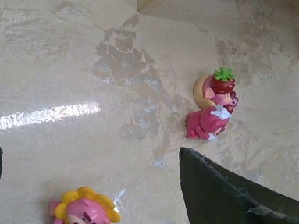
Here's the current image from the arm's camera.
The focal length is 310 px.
Question: Tell me the gap between the fingertips and the sunflower bear at (84, 212). (Unit: millimeters)
Answer: I'd put it at 138 millimeters.

Question: Tell me the gap between the fingertips and the pink bear at (209, 122). (Unit: millimeters)
Answer: I'd put it at 268 millimeters.

Question: Tell me the gap between the fingertips and the strawberry-topped bear at (218, 88). (Unit: millimeters)
Answer: I'd put it at 302 millimeters.

